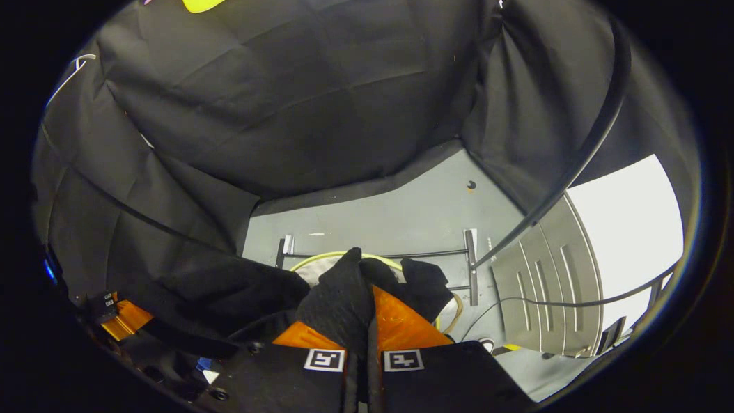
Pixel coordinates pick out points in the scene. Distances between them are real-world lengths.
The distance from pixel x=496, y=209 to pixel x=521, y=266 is 46.5 cm.
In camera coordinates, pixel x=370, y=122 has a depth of 79.6 cm.
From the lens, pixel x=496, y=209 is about 85.5 cm away.
